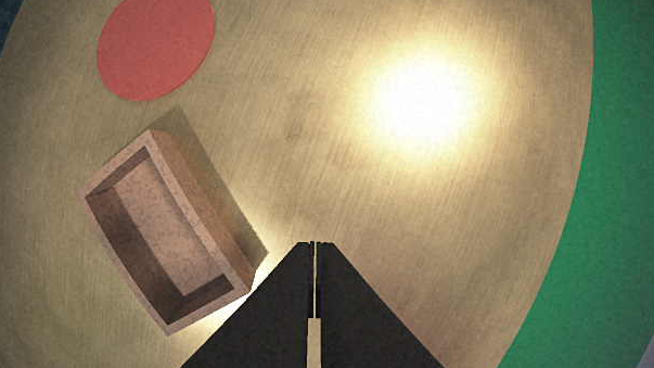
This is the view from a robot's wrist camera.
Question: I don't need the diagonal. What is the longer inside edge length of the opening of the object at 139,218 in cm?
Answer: ~9.8cm

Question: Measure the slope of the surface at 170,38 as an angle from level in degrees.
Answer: ~0°

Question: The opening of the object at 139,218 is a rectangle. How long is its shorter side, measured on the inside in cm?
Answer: ~5.7cm

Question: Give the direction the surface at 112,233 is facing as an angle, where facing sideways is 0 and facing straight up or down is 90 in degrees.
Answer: ~1°

